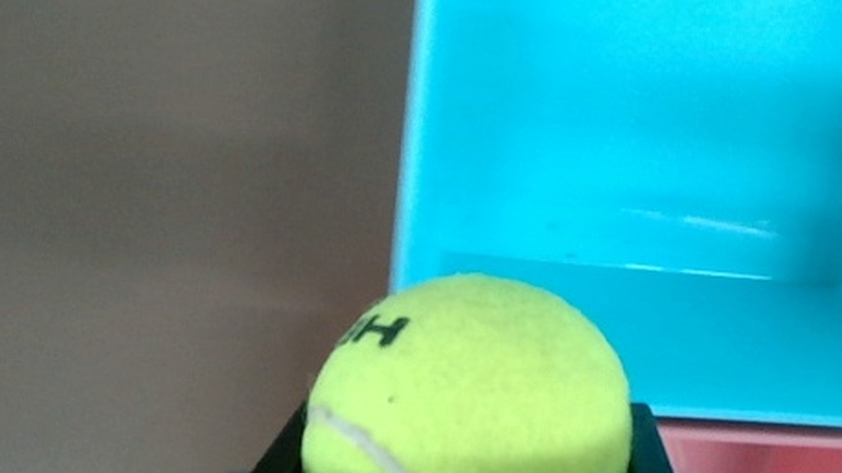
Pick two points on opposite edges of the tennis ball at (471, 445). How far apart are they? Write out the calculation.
Actual size: about 5.9 cm
Edge pixels: (302, 445), (629, 445)
Size in pixels = 629 - 302 = 327 px
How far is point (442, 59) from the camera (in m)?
0.312
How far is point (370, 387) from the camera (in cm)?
12.2
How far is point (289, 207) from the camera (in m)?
0.330
